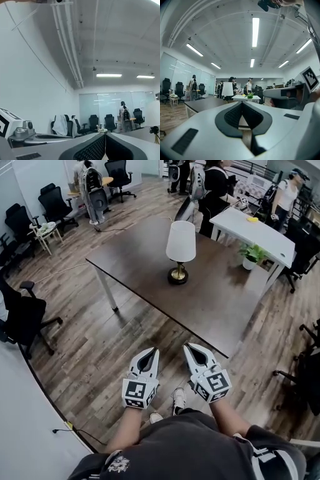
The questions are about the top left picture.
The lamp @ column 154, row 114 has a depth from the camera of 10.1 inches.
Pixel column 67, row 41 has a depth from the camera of 71.8 inches.
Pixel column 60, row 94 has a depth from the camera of 94.2 inches.
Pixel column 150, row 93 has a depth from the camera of 130.3 inches.
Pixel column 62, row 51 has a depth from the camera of 110.1 inches.
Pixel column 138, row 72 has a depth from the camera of 148.7 inches.
